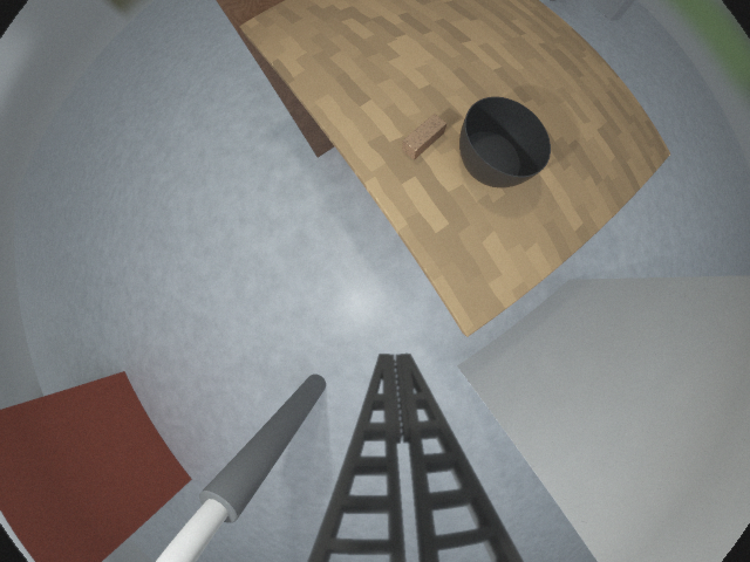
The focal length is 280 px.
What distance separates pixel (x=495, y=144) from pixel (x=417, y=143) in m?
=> 0.116
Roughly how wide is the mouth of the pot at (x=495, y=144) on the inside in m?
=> 0.108
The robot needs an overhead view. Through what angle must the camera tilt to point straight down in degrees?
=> 4
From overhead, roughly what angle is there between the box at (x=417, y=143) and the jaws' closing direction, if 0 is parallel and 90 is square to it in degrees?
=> 46
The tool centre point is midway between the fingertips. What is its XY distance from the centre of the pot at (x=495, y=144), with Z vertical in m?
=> 0.245
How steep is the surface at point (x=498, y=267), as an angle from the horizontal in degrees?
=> 0
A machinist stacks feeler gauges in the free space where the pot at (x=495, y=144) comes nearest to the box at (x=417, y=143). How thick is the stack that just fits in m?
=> 0.023
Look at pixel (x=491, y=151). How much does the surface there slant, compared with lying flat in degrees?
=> 0
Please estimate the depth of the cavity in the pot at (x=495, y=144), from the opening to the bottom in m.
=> 0.070
